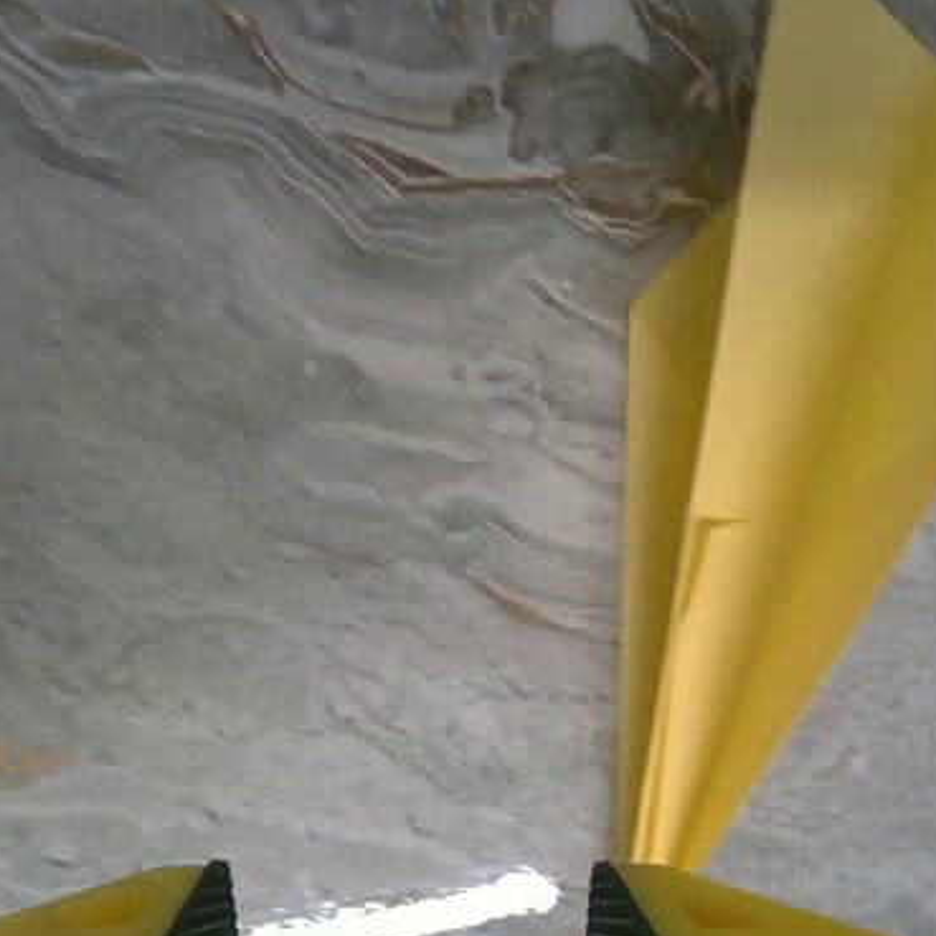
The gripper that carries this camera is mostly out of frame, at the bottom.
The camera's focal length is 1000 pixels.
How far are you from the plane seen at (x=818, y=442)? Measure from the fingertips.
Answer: The plane seen at (x=818, y=442) sits 0.145 m from the gripper's fingertips.
